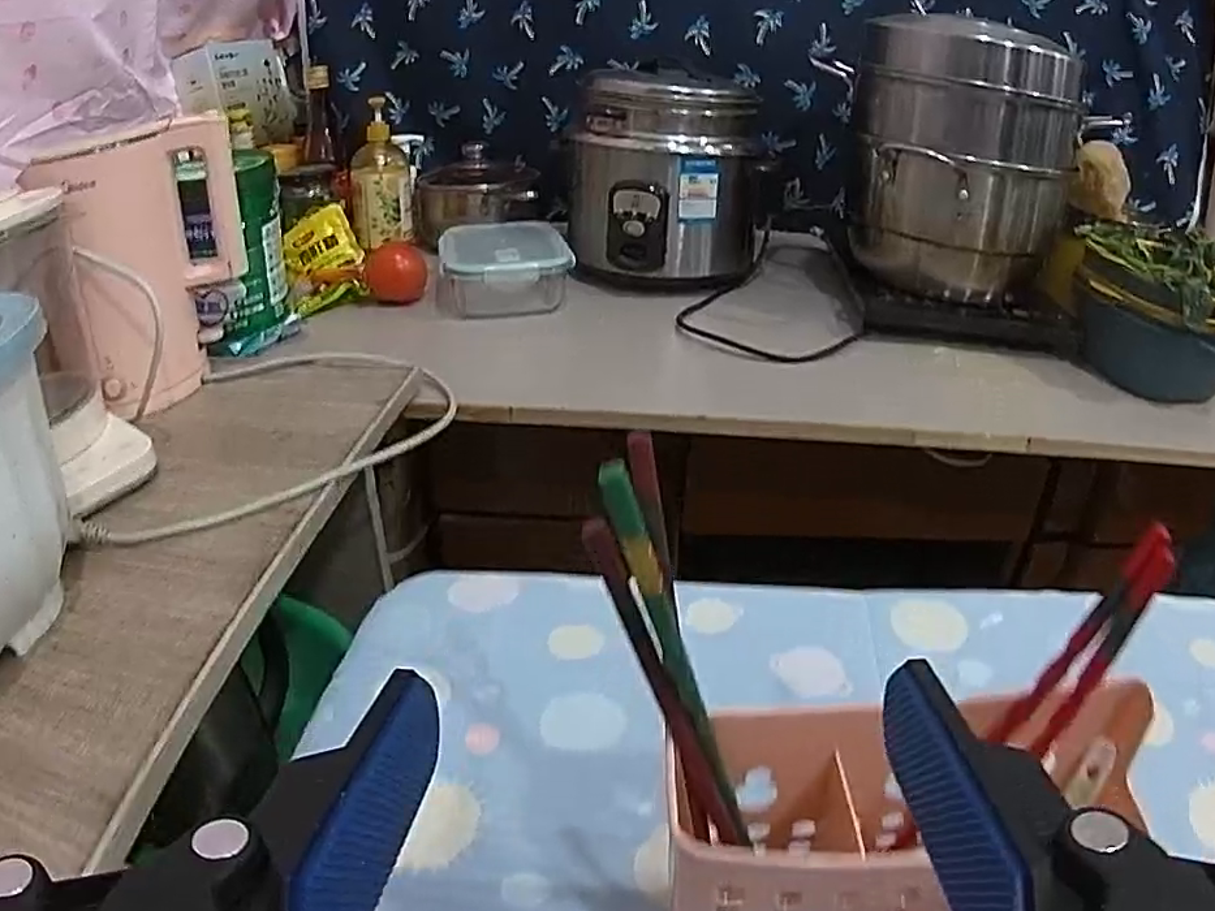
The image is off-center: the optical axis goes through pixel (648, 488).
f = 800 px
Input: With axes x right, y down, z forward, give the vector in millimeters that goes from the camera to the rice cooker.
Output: [13, -326, 885]
